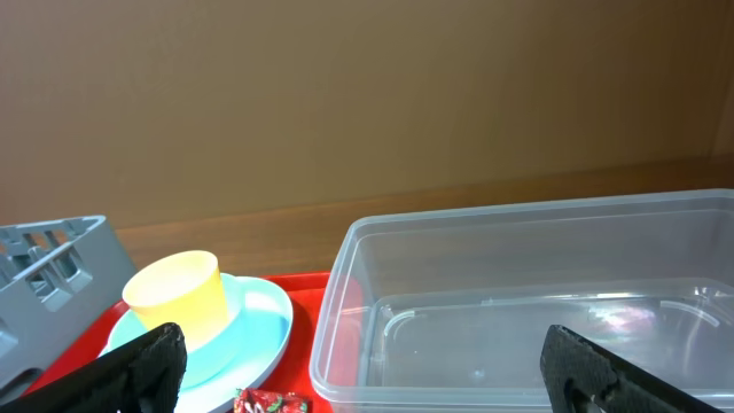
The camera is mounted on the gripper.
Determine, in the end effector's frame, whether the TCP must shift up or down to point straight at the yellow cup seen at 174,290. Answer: In the gripper's own frame, pointing straight at the yellow cup seen at 174,290 requires the gripper to move down.
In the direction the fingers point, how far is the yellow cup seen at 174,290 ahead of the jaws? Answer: The yellow cup seen at 174,290 lies ahead of the gripper tips, along the gripper axis, by 18.2 centimetres.
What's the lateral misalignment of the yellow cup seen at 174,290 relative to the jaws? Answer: I need to move sideways to line up with the yellow cup seen at 174,290, and the move is 16.1 centimetres left.
